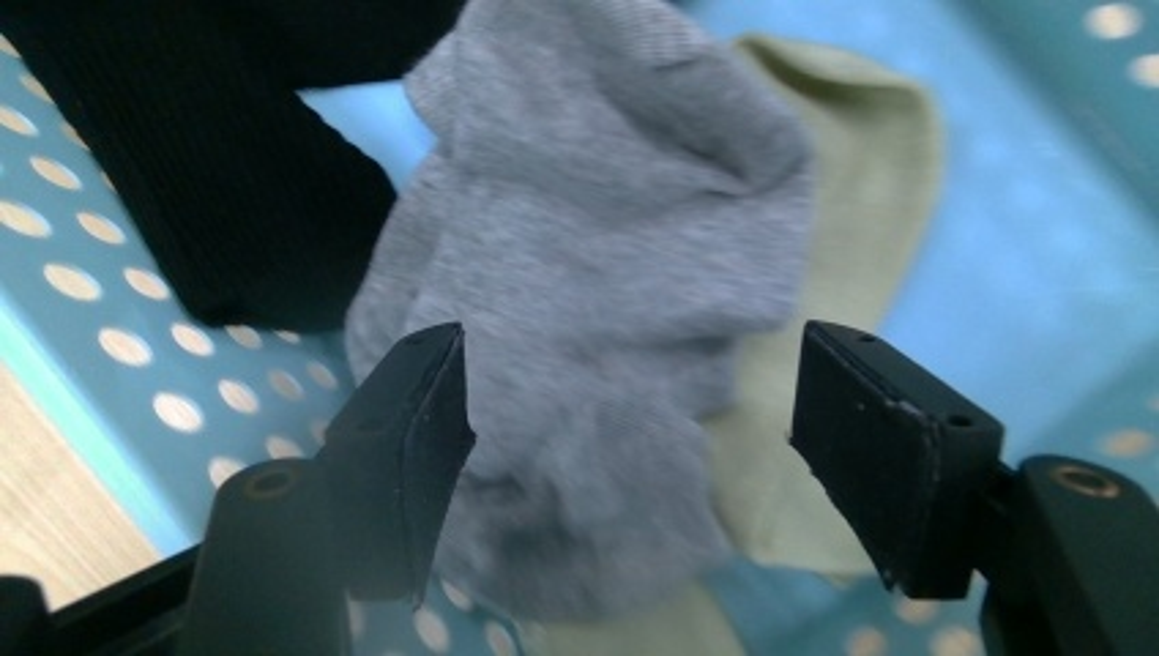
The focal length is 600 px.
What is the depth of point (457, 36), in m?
0.148
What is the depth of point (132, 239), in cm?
12.5
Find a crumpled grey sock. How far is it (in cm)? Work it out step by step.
Location: (602, 274)
Opposite edges: (376, 257), (734, 344)
Size in the image = √((734 − 376)² + (344 − 257)²) = 368 px
Physical size ≈ 9.3 cm
Distance = focal length × physical size ÷ size in the image = 600 × 9.3 ÷ 368 = 15.2 cm
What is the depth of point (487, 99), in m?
0.144
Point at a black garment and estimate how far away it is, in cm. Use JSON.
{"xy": [206, 151], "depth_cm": 14.5}
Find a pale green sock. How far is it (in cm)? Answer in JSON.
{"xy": [846, 206], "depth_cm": 15.0}
